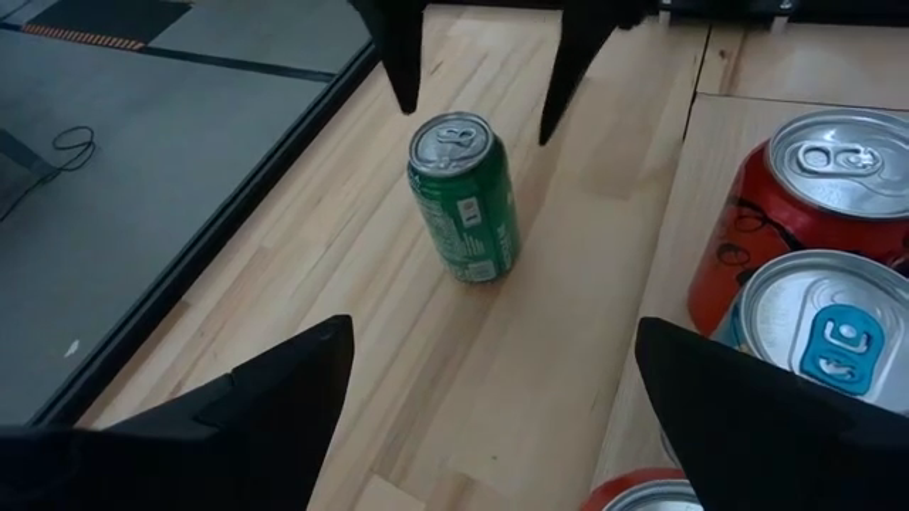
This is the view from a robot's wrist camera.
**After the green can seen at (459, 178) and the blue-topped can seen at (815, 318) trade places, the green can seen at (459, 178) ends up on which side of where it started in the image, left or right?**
Right.

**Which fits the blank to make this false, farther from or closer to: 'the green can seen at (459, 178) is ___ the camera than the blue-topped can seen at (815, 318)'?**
Closer to.

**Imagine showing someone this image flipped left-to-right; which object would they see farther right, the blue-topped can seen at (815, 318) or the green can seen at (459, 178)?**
The green can.

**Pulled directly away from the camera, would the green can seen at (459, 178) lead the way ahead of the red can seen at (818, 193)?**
Yes.

